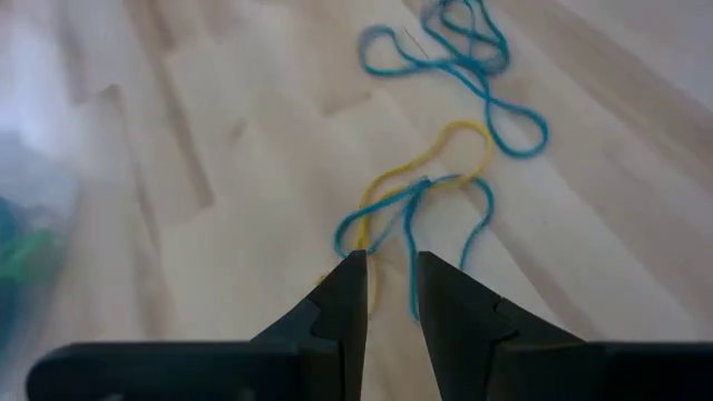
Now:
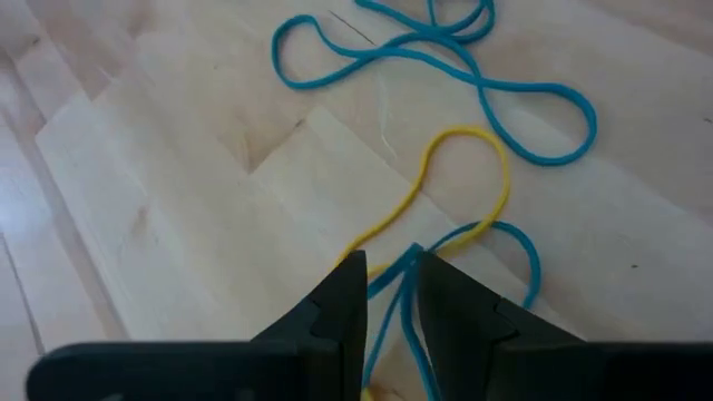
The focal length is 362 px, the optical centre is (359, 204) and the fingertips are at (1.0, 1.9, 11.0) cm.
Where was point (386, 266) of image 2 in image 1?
[400, 189]
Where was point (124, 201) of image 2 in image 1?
[226, 115]
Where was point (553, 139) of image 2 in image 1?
[520, 140]
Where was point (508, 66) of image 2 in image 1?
[507, 93]
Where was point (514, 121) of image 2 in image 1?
[501, 125]
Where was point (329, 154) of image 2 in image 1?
[381, 118]
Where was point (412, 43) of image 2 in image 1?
[454, 65]
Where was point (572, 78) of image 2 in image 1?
[541, 109]
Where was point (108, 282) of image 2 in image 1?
[205, 166]
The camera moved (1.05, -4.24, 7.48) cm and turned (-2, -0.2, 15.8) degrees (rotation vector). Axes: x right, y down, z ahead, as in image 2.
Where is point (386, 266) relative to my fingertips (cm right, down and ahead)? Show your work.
Same point in image 1: (400, 189)
Lens distortion: small
Without the rotation = (400, 189) rotated by (2, 0.2, -15.8) degrees = (394, 166)
Disparity in y = 166 - 266 = -100 px
Pixels from centre = 166 - 204 = -38 px
Depth = (focal length · move down - pixels from centre · move ahead) / disparity = (362 · (-4.24) - (-38) · 7.48) / (-100) = (-1534.88 - (-284.24)) / (-100) = -1250.64 / (-100) = 12.5 cm
Right of the camera = (x - centre x) · depth / focal length = (386 - 359) · 12.5 / 362 = 0.9 cm
Down from the camera = (y - centre y) · depth / focal length = (266 - 204) · 12.5 / 362 = 2.1 cm
Offset = (right, down, depth) - fingertips = (0.9, 2.1, 12.5) - (1.0, 1.9, 11.0) = (-0.1, 0.2, 1.5) cm
Would closing now pinch that exact spot? maybe
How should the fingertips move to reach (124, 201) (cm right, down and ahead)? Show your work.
Same point in image 1: (226, 115)
Lens distortion: small
Without the rotation = (226, 115) rotated by (2, 0.2, -15.8) degrees = (205, 142)
Disparity in x = 205 - 124 = 81 px
Pixels from centre = 205 - 359 = -154 px
Depth = (focal length · move right - pixels from centre · move ahead) / disparity = (362 · 1.05 - (-154) · 7.48) / 81 = (380.1 - (-1151.92)) / 81 = 1532.02 / 81 = 18.9 cm
Right of the camera = (x - centre x) · depth / focal length = (124 - 359) · 18.9 / 362 = -12.3 cm
Down from the camera = (y - centre y) · depth / focal length = (201 - 204) · 18.9 / 362 = -0.2 cm
Offset = (right, down, depth) - fingertips = (-12.3, -0.2, 18.9) - (1.0, 1.9, 11.0) = (-13.3, -2.1, 7.9) cm
Would closing now pinch that exact spot? no
